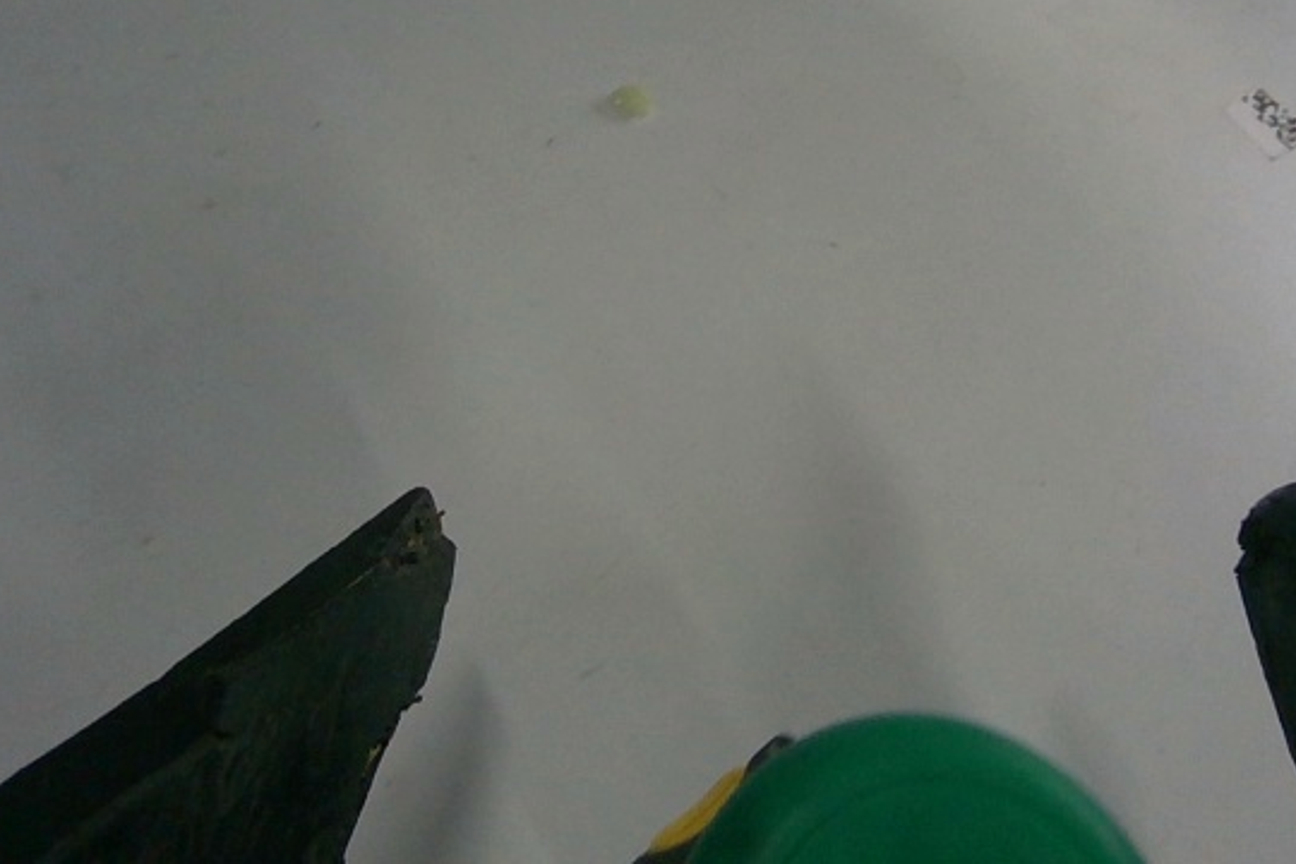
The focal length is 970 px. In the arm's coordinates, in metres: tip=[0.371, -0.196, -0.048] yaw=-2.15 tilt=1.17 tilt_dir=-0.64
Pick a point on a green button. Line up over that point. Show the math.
Green button: at (934, 795)
Where the gripper would land: (762, 685)
Error right in the image ≈ 0.003 m
Error up in the image ≈ -0.028 m
Image right, in the arm's axes = (cos(yaw), sin(yaw)) = (cos(-2.15), sin(-2.15)) = (-0.547, -0.837)
Image up, in the arm's axes = (-sin(yaw), cos(yaw)) = (0.837, -0.547)
Move = error right × image right + error up × image up = 0.003 × (-0.547, -0.837) + (-0.028) × (0.837, -0.547) = (-0.025, 0.013) m
Target = tip + move = (0.371, -0.196) + (-0.025, 0.013) = (0.346, -0.183) m
Distance to move = √((-0.025)² + 0.013²) = 0.028 m
Lined up to begin with (within 0.02 m)? 0.028 ≥ 0.02, so no
